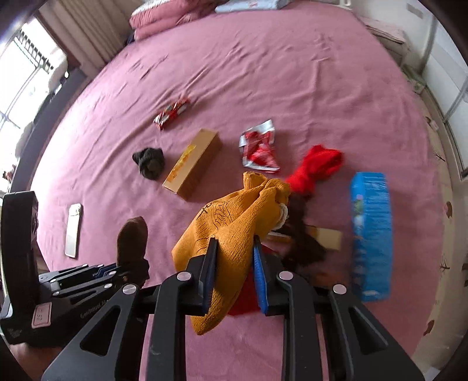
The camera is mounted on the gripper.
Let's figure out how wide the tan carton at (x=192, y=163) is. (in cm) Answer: 4.7
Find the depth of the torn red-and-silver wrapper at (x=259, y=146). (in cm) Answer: 27.4
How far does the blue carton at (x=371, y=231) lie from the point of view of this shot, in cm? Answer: 17.2
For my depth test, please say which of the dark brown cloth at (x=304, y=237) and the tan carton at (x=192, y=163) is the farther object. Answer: tan carton
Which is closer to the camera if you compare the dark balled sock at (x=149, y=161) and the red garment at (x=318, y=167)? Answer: red garment
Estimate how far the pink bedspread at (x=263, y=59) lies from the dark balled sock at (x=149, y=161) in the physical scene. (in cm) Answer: 40.9
